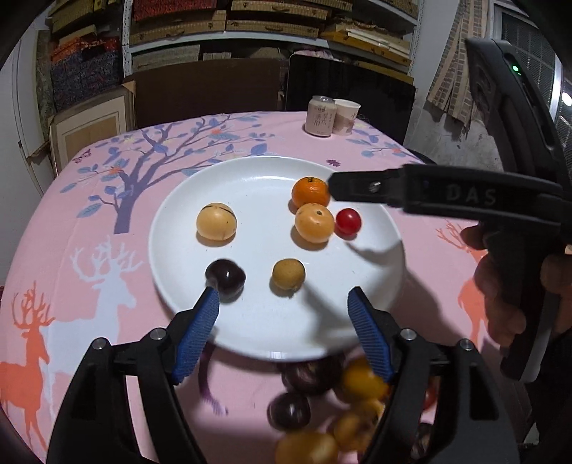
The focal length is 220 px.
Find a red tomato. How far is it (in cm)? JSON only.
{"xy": [348, 221], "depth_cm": 23.2}
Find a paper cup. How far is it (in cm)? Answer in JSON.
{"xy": [346, 110], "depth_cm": 44.1}
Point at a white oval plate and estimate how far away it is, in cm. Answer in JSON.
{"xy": [263, 324], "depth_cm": 16.5}
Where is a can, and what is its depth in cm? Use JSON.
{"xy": [320, 118], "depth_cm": 43.5}
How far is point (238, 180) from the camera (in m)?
0.280
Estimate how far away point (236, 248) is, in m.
0.217
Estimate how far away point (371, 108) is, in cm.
122.4
